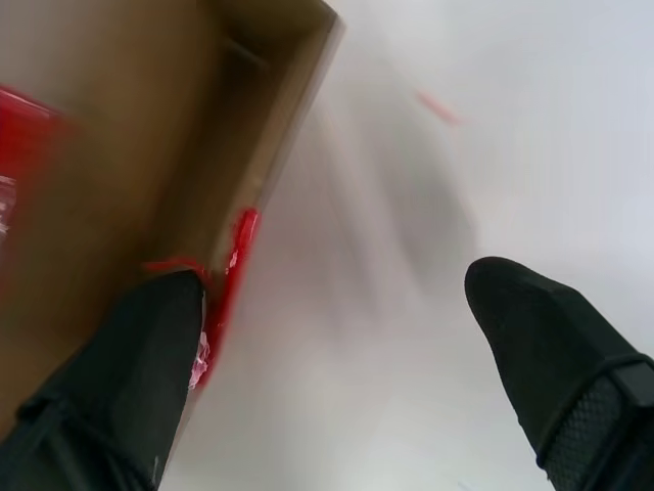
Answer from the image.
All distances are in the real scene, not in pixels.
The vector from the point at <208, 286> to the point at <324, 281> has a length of 53 mm.
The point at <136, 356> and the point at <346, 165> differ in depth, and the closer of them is the point at <136, 356>.
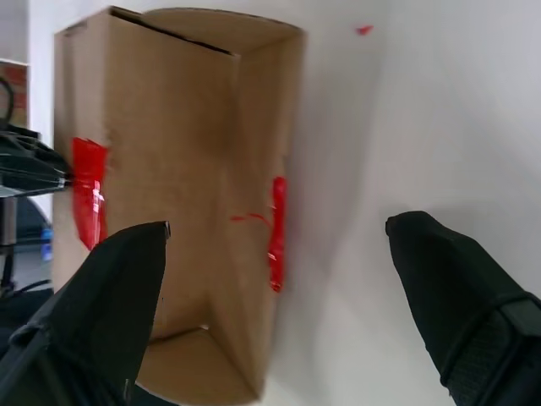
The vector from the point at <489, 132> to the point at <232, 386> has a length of 141 mm.
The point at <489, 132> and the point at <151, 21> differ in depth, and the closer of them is the point at <489, 132>.
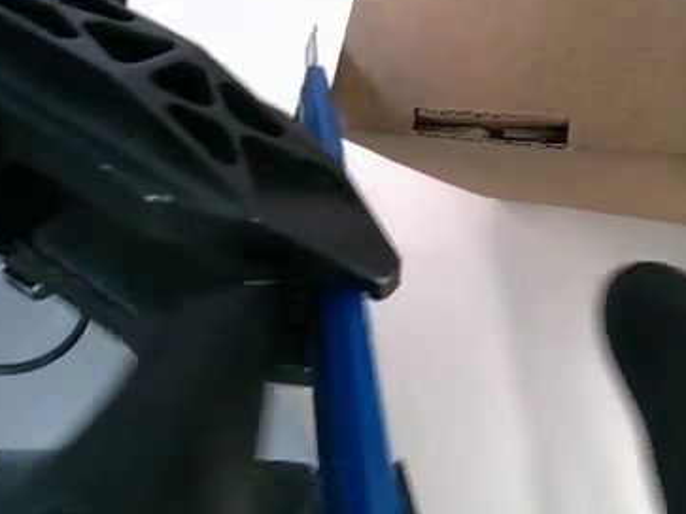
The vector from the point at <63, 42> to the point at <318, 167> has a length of 36 mm.
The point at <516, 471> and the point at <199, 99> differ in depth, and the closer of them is the point at <199, 99>.
